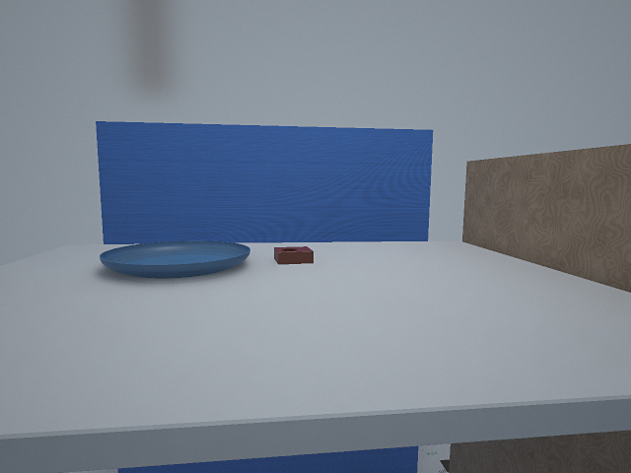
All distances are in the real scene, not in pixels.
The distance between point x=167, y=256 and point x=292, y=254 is 27.4 cm.
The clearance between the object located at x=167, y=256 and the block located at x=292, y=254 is 5.4 cm.
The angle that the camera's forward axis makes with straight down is 82°.
